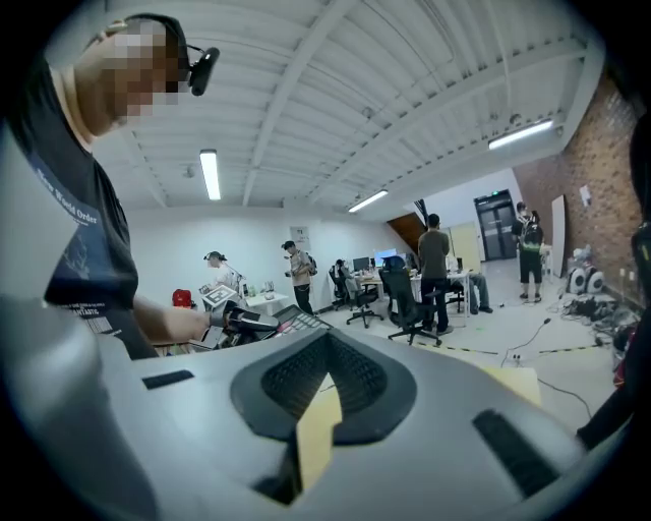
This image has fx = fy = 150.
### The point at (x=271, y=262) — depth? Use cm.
332.6 centimeters

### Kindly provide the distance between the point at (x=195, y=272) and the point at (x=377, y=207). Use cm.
496.7 centimeters

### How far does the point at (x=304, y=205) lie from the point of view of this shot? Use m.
3.915 meters

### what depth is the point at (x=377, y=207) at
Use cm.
448.7 centimeters

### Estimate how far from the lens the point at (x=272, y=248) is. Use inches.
132.7 inches

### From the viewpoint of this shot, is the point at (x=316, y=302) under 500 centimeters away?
yes

